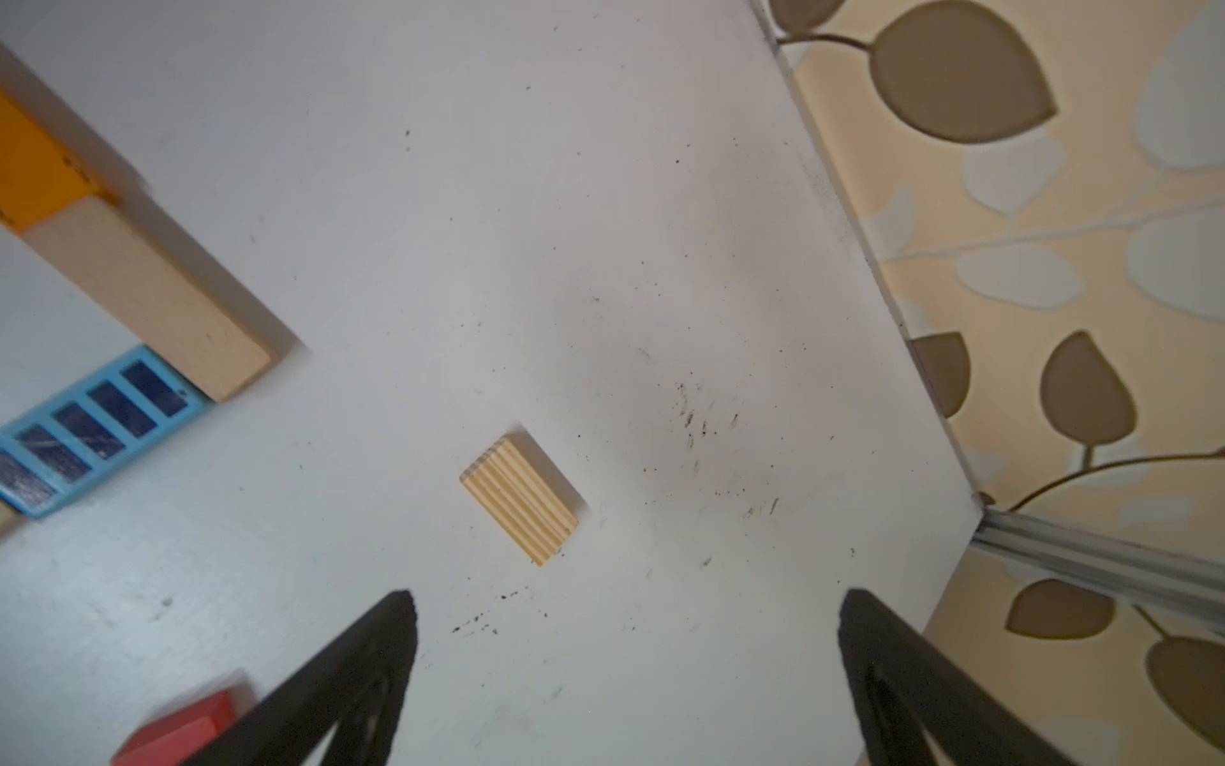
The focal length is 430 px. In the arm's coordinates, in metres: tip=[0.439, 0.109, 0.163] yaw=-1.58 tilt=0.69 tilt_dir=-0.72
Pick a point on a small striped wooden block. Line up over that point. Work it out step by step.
Small striped wooden block: pixel (518, 499)
Going straight down, the gripper lands at: (490, 490)
Offset right in the image ≈ 0.014 m
Offset up in the image ≈ -0.005 m
Image right, in the arm's axes = (cos(yaw), sin(yaw)) = (cos(-1.58), sin(-1.58)) = (-0.009, -1.000)
Image up, in the arm's axes = (-sin(yaw), cos(yaw)) = (1.000, -0.009)
Move = offset right × image right + offset up × image up = 0.014 × (-0.009, -1.000) + (-0.005) × (1.000, -0.009) = (-0.005, -0.014) m
Target = tip + move = (0.439, 0.109) + (-0.005, -0.014) = (0.434, 0.095) m
Distance to move = √((-0.005)² + (-0.014)²) = 0.015 m
Lined up already (within 0.02 m)? 0.015 < 0.02, so yes
